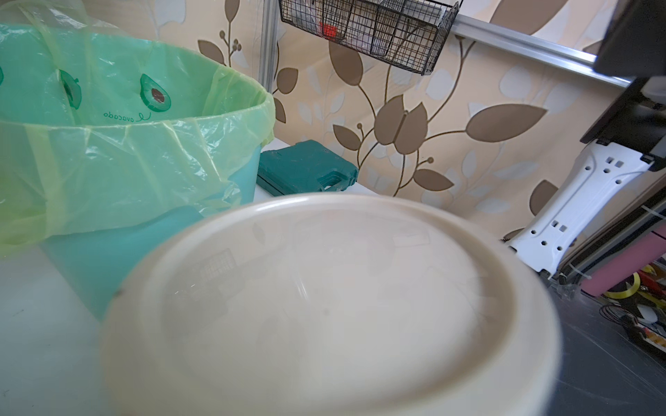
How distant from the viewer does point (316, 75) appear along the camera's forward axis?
71.9 centimetres

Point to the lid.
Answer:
(324,306)

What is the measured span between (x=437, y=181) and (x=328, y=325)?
694mm

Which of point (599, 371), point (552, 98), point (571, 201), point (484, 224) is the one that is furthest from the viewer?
point (484, 224)

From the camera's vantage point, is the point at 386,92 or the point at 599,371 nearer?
the point at 599,371

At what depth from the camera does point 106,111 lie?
0.905ft

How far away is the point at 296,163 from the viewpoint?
586 millimetres

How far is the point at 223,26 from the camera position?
597 millimetres

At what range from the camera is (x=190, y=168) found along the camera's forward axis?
16.6 cm

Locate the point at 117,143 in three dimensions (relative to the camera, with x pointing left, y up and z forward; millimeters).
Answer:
(128, 36, 138)

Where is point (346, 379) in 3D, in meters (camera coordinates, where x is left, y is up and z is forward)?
(-0.004, -0.046, 0.066)

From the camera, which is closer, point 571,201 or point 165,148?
point 165,148

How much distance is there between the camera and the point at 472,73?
0.543 meters

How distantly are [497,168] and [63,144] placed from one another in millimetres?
740

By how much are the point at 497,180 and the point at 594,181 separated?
287mm

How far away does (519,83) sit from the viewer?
20.20 inches

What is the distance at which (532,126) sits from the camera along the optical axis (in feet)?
1.744

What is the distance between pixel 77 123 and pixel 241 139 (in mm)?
214
